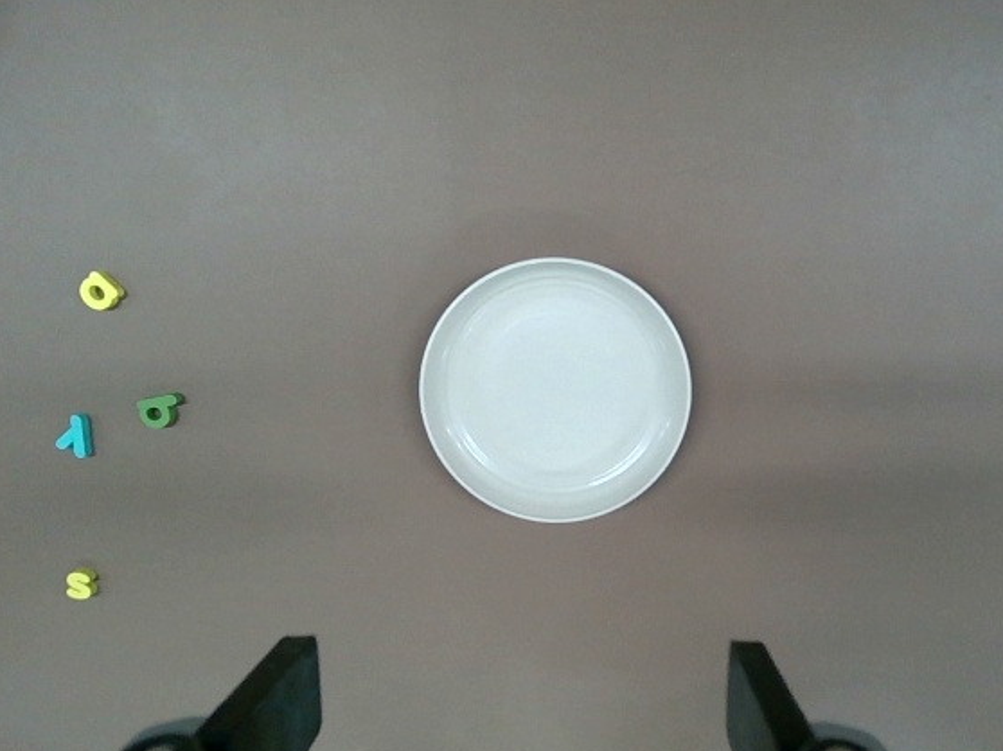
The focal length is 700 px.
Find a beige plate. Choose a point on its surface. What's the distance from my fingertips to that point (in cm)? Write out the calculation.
Where the fingertips would meet: at (530, 656), depth: about 16.4 cm
Beige plate: at (554, 388), depth: about 52.8 cm
Forward = object depth - fingertip depth = 52.8 - 16.4 = 36.4 cm
Right of the fingertips: about -0.6 cm
Down from the fingertips: about -7.1 cm
Total distance = sqrt(forward^2 + right^2 + down^2) = sqrt(36.4^2 + (-0.6)^2 + (-7.1)^2) = 37.1 cm
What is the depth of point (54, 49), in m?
0.48
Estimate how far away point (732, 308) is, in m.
0.51
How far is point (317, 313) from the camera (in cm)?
52.1
